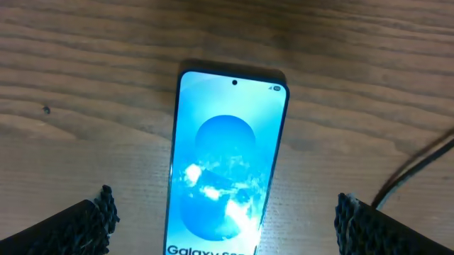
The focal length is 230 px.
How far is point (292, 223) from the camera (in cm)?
18.9
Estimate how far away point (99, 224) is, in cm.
8.8
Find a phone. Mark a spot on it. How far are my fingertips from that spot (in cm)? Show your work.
Where the fingertips would meet: pixel (226, 209), depth: about 9.5 cm
Phone: pixel (232, 100), depth: about 15.5 cm
Forward = object depth - fingertip depth = 15.5 - 9.5 = 6.0 cm
Right of the fingertips: about 0.3 cm
Down from the fingertips: about -5.2 cm
Total distance = sqrt(forward^2 + right^2 + down^2) = sqrt(6.0^2 + 0.3^2 + (-5.2)^2) = 7.9 cm
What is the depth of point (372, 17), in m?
0.151
